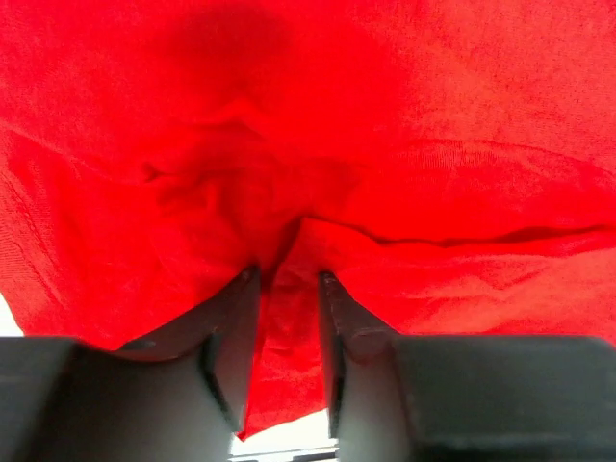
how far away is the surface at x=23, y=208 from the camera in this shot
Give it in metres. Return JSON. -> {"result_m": 0.124}
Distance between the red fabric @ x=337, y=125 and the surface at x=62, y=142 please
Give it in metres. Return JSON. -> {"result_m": 0.082}
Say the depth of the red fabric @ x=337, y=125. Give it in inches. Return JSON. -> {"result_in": 4.5}
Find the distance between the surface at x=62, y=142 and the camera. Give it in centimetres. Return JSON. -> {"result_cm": 11.0}
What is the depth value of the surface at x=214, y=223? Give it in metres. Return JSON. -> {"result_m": 0.131}
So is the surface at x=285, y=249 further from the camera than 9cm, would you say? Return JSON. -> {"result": true}
